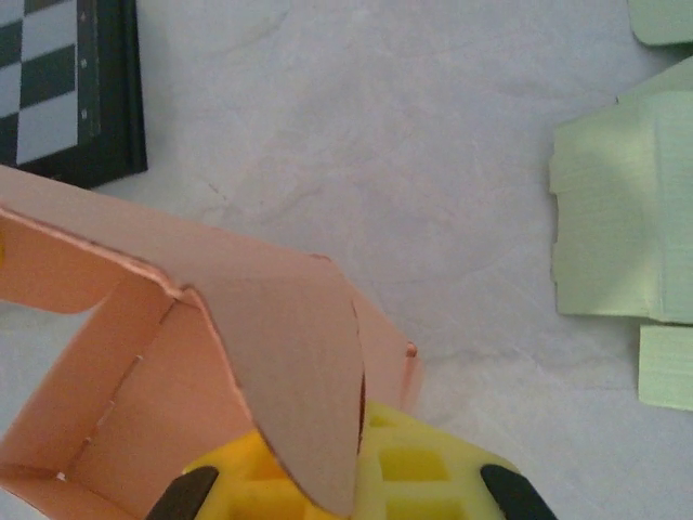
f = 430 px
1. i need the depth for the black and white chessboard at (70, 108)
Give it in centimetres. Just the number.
25.3
